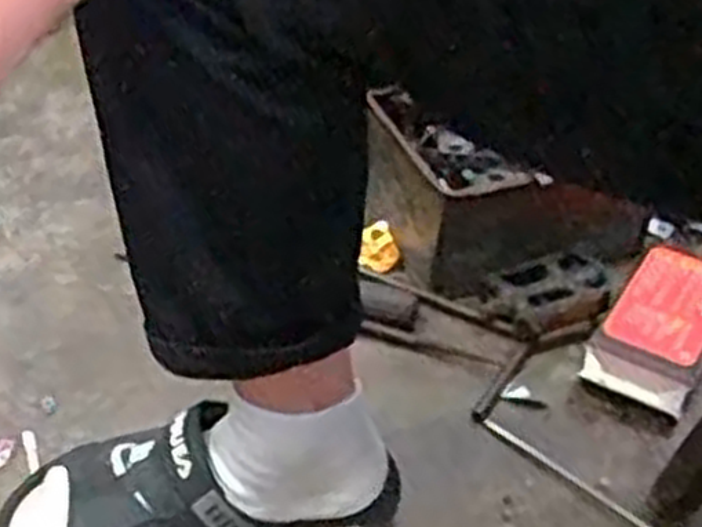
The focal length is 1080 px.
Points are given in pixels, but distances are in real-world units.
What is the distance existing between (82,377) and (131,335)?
60 millimetres

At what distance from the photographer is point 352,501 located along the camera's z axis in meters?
0.697

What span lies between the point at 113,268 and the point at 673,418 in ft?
1.552

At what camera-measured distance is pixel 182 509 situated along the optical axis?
25.75 inches

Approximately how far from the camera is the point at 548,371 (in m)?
0.872

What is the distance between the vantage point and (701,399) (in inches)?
33.66

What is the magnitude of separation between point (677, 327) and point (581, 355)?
0.073 m

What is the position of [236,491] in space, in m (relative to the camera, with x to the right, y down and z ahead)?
(-0.072, 0.142, 0.664)

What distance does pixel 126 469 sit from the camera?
2.272 feet

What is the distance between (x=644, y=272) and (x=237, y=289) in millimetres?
459

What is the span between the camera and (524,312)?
89.1cm

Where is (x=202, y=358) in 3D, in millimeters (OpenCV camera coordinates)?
(-83, 52, 590)

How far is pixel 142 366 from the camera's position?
2.805 feet

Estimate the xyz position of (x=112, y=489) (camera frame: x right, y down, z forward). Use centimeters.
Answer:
(-15.4, 14.5, 67.6)

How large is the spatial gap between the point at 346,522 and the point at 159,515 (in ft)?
0.429

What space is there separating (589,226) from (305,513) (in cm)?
40.5

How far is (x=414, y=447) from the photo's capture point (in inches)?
32.16

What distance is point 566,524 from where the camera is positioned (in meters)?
0.769
